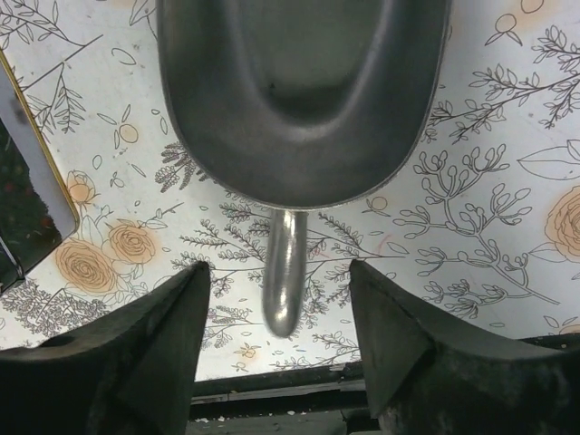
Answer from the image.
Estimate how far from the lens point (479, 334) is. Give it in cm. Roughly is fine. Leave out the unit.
8
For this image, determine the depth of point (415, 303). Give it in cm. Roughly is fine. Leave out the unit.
10
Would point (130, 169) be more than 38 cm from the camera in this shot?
No
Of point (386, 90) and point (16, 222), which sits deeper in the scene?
point (16, 222)
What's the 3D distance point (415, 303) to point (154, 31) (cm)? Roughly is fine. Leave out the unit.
14
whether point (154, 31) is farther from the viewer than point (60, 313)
No
